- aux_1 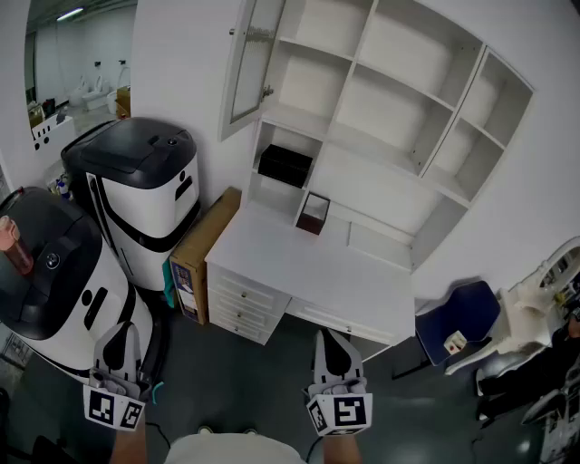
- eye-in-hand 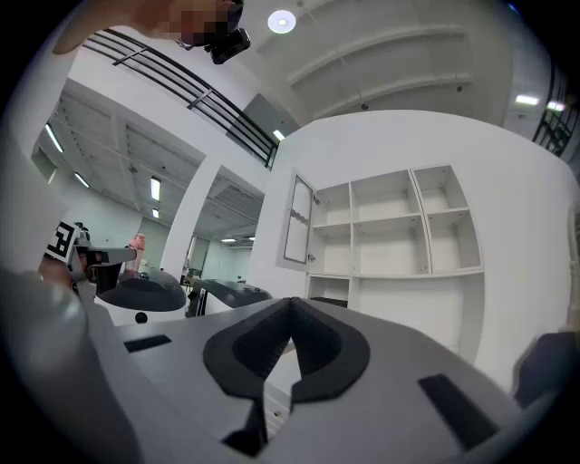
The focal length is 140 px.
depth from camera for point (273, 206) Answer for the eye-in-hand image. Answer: 5.9 feet.
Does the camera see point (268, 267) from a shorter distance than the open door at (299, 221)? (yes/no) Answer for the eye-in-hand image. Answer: No.
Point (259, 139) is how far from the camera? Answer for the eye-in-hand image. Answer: 7.4 feet.
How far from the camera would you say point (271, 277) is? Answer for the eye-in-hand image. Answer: 4.5 feet.
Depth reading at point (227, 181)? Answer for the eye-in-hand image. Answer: 6.6 feet.
